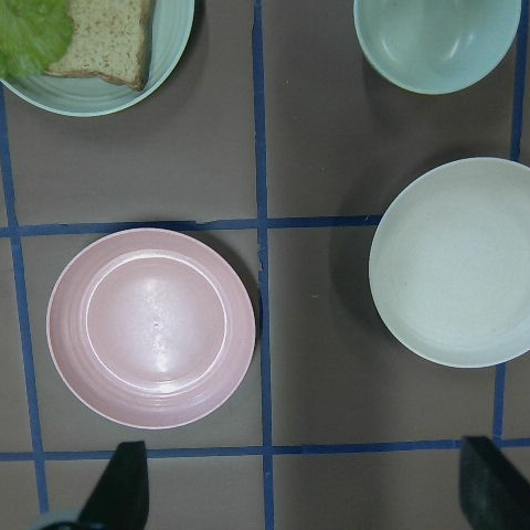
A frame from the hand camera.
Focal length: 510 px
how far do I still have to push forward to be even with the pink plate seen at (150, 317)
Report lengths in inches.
13.8 in.
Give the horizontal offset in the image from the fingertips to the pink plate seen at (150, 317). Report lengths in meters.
Left: 0.123 m.
